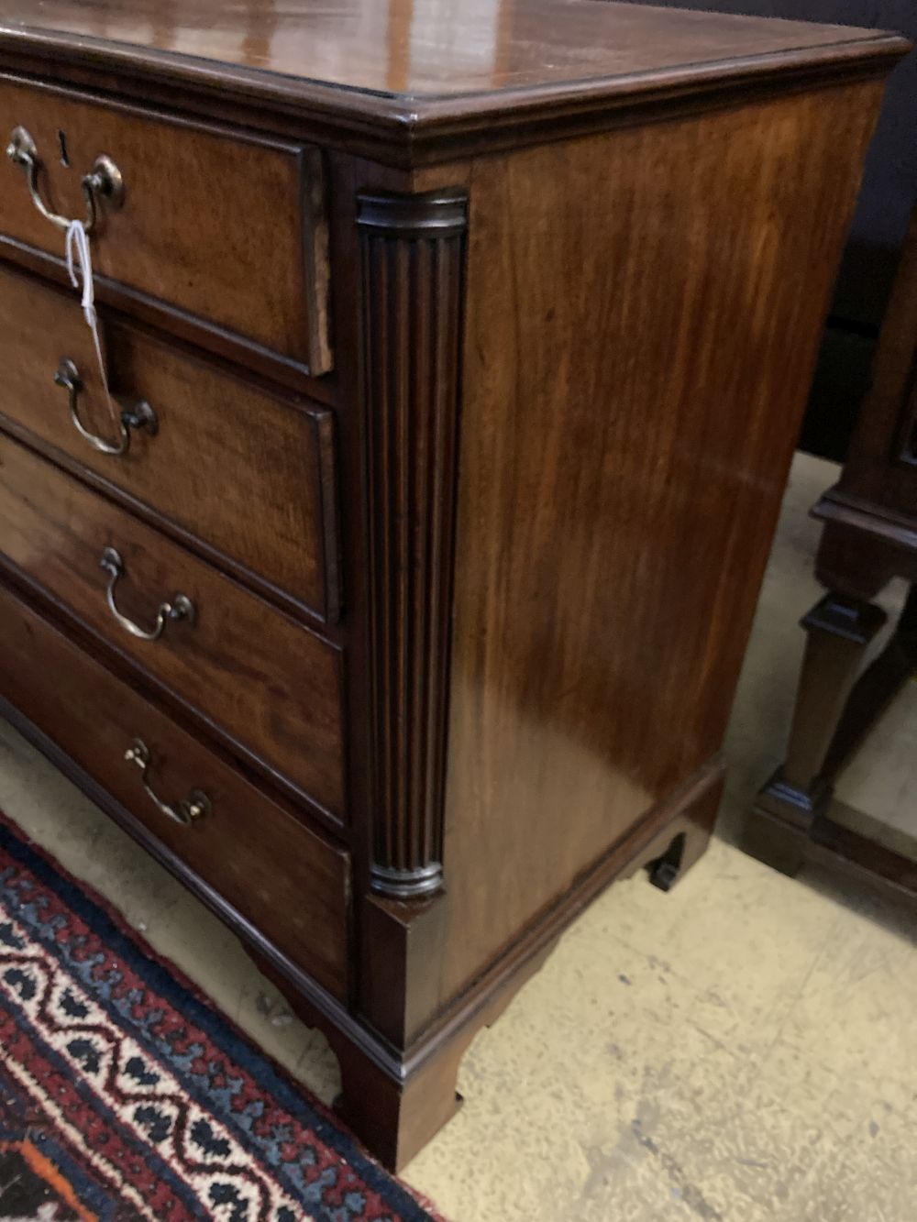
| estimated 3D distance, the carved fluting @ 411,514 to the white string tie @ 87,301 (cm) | 30.7 |
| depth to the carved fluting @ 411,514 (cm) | 106.7 |
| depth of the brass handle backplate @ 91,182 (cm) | 110.9 |
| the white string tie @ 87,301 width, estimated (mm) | 12 |
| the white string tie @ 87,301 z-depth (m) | 1.160 |
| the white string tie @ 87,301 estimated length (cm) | 15.8 |
